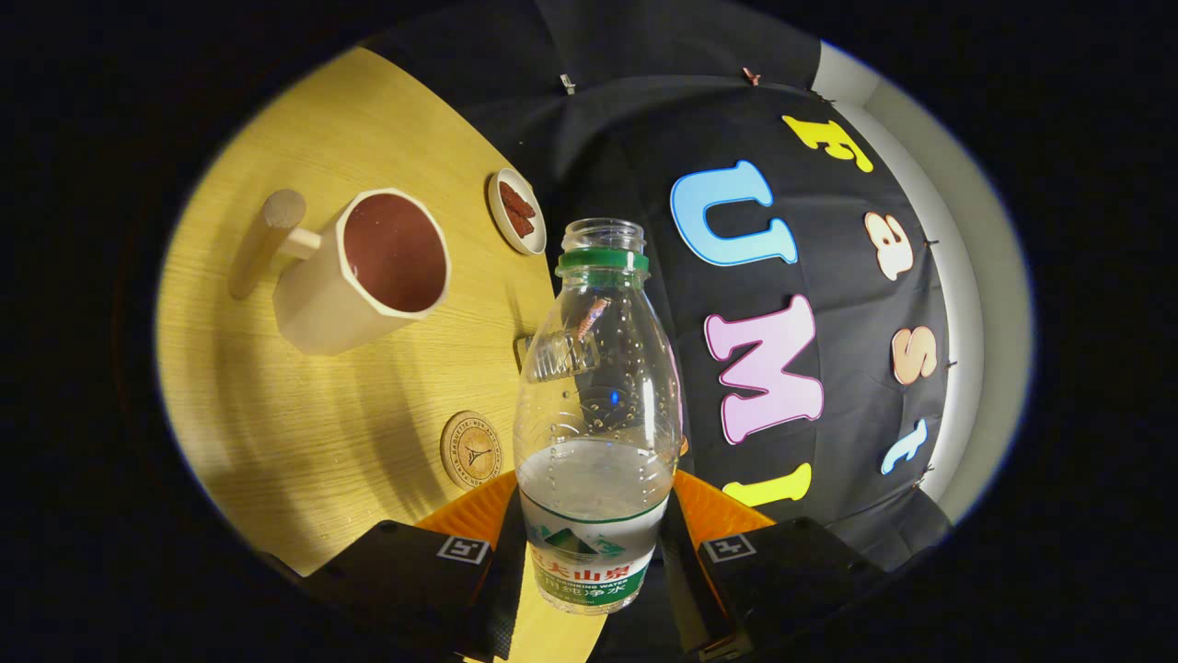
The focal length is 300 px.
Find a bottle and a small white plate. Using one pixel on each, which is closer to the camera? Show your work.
Bottle: at (599, 412), depth: about 8.9 cm
Small white plate: at (537, 238), depth: about 61.7 cm
Comparison: 8.9 < 61.7
Answer: bottle
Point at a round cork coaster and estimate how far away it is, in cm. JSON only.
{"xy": [472, 452], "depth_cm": 26.6}
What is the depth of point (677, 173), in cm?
66.6
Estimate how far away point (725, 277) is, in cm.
65.1
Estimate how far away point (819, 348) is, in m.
0.610
